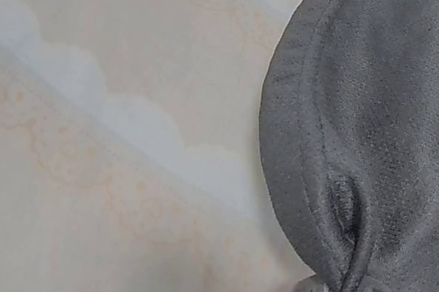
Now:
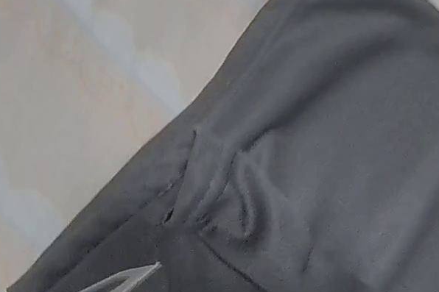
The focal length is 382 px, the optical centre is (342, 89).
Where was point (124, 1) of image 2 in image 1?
out of view
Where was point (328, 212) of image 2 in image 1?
out of view
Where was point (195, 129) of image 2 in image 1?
[309, 25]
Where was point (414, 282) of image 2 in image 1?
out of view
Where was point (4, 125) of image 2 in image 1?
[94, 31]
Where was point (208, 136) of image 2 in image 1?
[324, 31]
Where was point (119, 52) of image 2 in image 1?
out of view
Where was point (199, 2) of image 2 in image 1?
out of view
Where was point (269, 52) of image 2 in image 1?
out of view
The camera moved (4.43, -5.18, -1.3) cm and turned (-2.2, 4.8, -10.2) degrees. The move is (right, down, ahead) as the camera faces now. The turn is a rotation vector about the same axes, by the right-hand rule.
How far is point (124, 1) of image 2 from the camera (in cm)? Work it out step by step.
In image 1: out of view, so can't triangulate
Depth by eye ≈ 16.6 cm
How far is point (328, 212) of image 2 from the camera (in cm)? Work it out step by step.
In image 1: out of view, so can't triangulate
Depth by eye ≈ 18.2 cm
